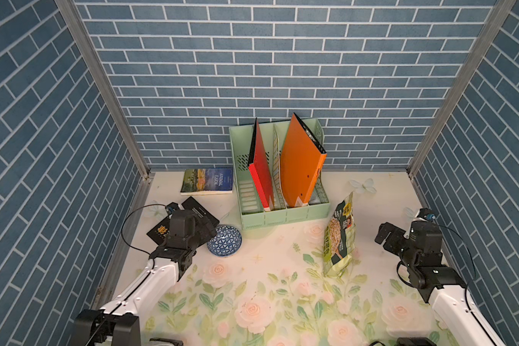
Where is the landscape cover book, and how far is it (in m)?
(196, 181), 1.180 m
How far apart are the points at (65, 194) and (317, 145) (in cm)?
73.3
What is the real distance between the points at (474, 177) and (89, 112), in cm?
124.5
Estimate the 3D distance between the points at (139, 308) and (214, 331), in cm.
41.1
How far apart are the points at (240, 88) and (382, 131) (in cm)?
58.1
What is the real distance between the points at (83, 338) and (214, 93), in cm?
81.2
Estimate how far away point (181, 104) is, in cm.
102.0
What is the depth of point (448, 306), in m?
0.52
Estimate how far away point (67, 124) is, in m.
0.79
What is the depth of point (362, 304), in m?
0.87
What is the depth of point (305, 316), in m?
0.84
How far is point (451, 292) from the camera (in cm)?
54.3
